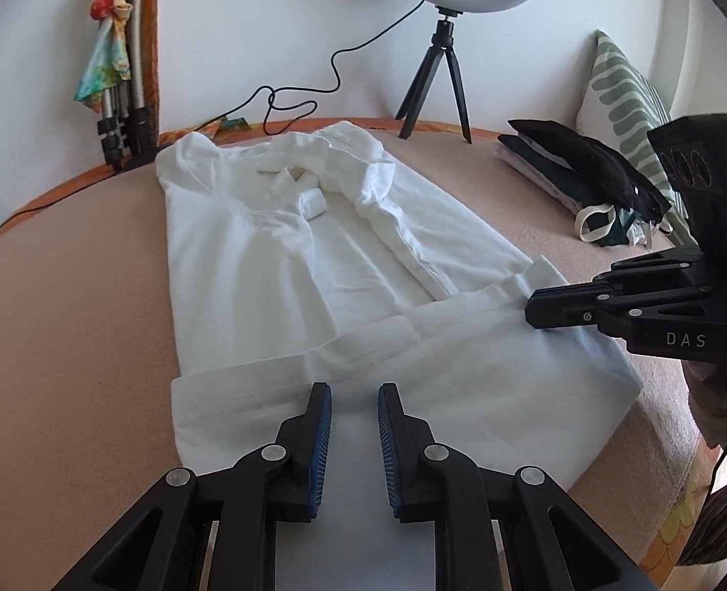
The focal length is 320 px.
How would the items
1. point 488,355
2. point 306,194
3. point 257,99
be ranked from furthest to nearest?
point 257,99, point 306,194, point 488,355

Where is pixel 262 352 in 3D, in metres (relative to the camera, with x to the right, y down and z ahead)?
(-0.045, 0.025, 0.132)

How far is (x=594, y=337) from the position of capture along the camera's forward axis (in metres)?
0.162

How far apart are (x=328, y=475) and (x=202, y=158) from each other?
0.901ft

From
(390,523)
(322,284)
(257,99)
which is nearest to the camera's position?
(390,523)

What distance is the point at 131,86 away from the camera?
0.791 feet

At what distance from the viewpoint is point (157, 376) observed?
124 millimetres

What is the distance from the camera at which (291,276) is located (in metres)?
0.159

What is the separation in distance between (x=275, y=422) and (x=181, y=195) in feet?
0.646

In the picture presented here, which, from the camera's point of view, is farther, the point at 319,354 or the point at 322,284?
the point at 322,284

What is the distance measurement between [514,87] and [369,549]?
76.9 centimetres

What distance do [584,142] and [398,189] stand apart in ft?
0.982

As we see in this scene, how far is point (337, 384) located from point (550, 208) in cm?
32.7

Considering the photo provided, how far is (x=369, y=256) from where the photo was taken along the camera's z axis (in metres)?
0.189

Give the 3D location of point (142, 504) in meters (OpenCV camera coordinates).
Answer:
(-0.052, 0.049, 0.048)

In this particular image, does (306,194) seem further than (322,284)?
Yes

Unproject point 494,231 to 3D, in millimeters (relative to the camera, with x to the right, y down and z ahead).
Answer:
(99, -49, 221)

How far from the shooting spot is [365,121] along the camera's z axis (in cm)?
45.4

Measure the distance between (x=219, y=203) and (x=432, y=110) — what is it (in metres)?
0.475

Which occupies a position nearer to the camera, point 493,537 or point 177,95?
point 493,537

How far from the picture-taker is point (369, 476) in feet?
0.343

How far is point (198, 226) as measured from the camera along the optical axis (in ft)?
0.621

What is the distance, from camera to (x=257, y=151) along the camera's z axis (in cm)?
29.6
